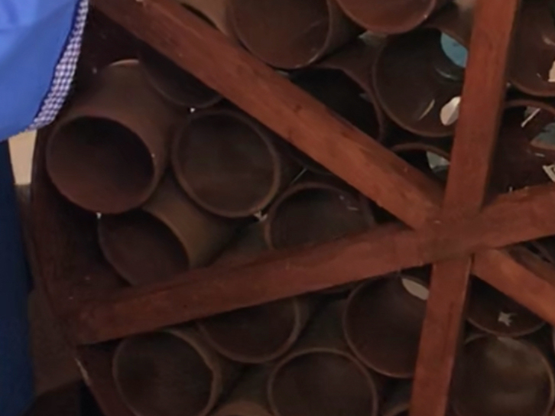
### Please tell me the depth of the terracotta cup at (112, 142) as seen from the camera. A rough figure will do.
1.5m

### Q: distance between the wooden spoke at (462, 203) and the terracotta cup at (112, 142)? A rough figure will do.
0.3m

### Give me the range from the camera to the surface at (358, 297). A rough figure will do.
1.5m

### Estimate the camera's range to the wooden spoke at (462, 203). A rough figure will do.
1.4m

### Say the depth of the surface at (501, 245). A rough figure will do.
1.4m

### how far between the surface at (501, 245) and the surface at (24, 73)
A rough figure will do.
0.3m

